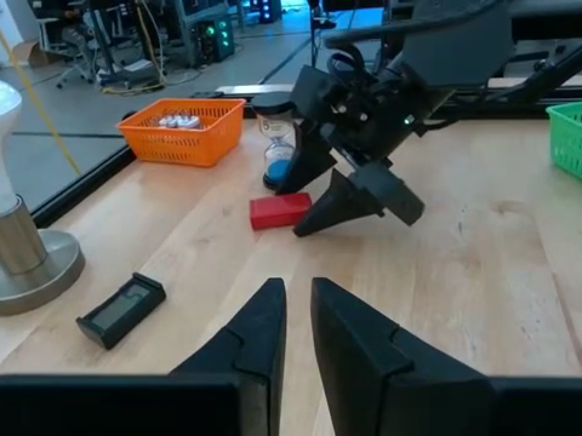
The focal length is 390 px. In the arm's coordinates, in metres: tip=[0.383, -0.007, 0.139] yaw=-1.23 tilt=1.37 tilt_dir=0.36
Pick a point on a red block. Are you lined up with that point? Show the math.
Red block: pixel (274, 211)
Going straight down, the gripper lands: below the picture
Gap right in the picture ~ -0.006 m
Gap up in the picture ~ 0.246 m
Picture right, in the arm's axes = (cos(yaw), sin(yaw)) = (cos(-1.23), sin(-1.23)) = (0.334, -0.942)
Picture up, in the arm's axes = (-sin(yaw), cos(yaw)) = (0.942, 0.334)
Move = gap right * picture right + gap up * picture up = -0.006 * (0.334, -0.942) + 0.246 * (0.942, 0.334) = (0.230, 0.088) m
New position = tip + move = (0.383, -0.007) + (0.230, 0.088) = (0.613, 0.081) m
Distance to move = sqrt(0.230**2 + 0.088**2) = 0.246 m
Lined up (within 0.02 m)? 0.246 >= 0.02, so no
